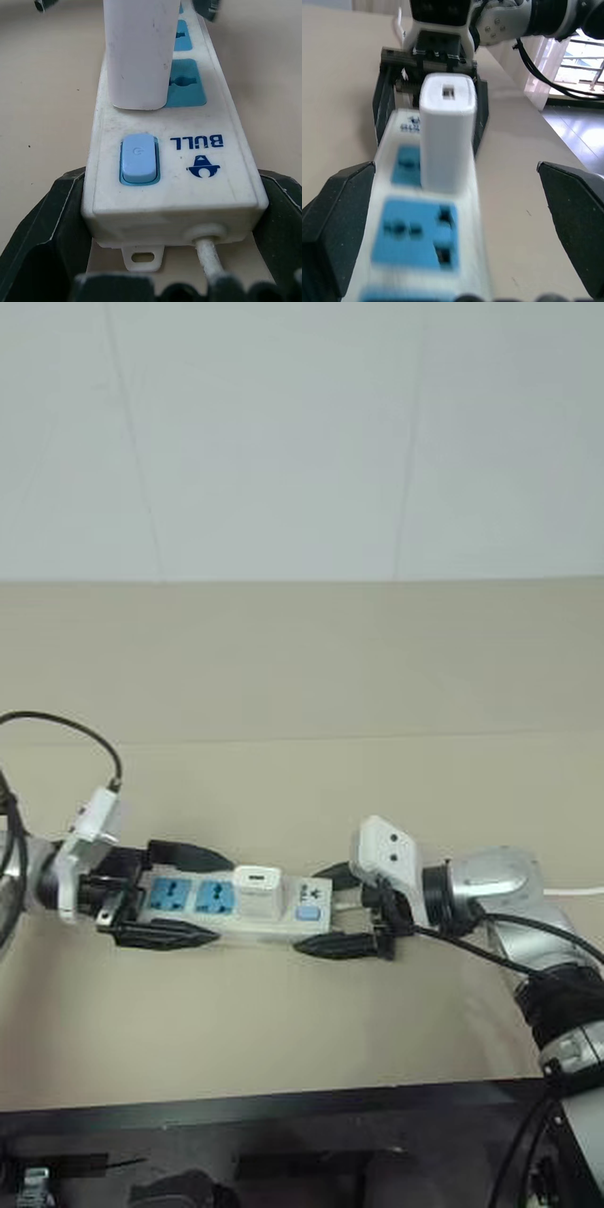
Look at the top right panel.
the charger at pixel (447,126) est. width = 2.4 cm
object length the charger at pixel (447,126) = 6.1 cm
